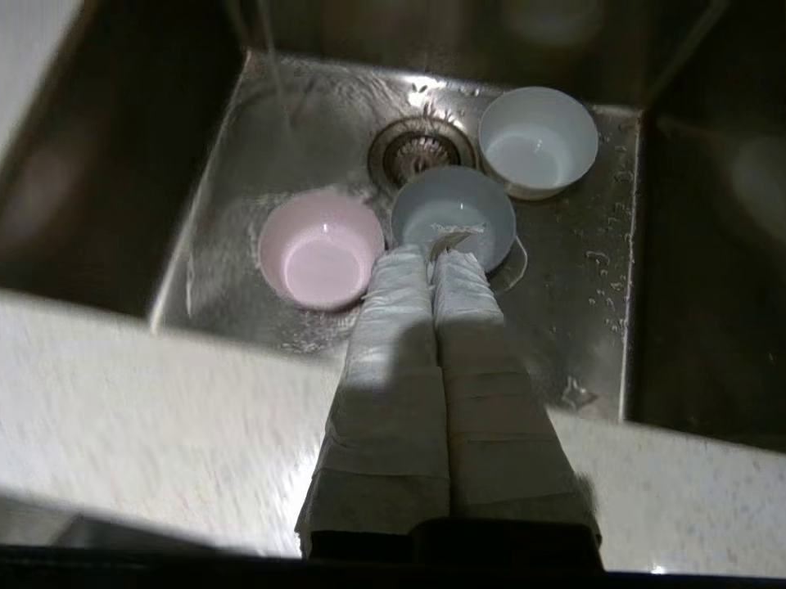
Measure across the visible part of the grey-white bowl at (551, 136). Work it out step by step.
Actual size ~ 11.7 cm
Edge pixels: (482, 156), (596, 125)
Size in pixels = sqrt((596 - 482)**2 + (156 - 125)**2) = 118 px
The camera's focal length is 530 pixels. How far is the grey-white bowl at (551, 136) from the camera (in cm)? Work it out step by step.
Depth = focal length * actual size / size in pixels = 530 * 11.7 / 118 = 52.6 cm
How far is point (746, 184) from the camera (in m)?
0.37
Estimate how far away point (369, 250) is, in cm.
52.9
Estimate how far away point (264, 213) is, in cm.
56.1
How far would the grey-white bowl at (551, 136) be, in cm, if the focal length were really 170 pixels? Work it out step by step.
Depth = focal length * actual size / size in pixels = 170 * 11.7 / 118 = 16.9 cm
